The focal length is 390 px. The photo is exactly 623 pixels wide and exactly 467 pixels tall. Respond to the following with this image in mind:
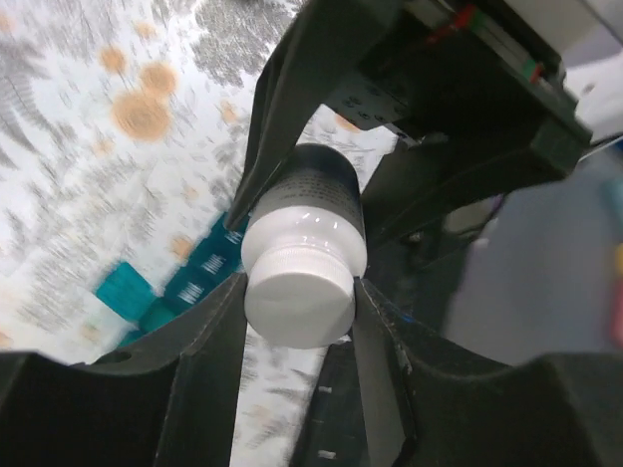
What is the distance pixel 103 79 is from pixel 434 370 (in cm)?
35.7

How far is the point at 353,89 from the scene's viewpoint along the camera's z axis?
167 mm

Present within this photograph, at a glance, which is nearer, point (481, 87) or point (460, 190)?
point (481, 87)

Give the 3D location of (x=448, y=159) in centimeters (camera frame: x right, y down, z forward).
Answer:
(5.4, -2.9, 15.6)

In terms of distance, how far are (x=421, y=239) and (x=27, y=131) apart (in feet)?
1.232

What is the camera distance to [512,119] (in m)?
0.133

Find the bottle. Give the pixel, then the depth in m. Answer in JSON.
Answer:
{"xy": [142, 295], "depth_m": 0.266}

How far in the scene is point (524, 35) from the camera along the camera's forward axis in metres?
0.115

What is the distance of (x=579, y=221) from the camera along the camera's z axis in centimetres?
61.3

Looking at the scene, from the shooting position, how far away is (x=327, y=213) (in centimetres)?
14.5

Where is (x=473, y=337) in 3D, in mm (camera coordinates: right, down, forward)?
(184, 117, 442)

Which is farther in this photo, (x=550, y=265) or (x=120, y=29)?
(x=550, y=265)

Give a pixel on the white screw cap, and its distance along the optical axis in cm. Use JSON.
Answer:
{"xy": [297, 313], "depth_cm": 13.5}

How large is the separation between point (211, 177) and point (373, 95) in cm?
21.3

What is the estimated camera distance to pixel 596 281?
23.26 inches

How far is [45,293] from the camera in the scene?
263 mm

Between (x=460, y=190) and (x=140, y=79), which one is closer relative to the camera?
(x=460, y=190)

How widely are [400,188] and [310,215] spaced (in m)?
0.052

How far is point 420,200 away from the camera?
6.27 inches
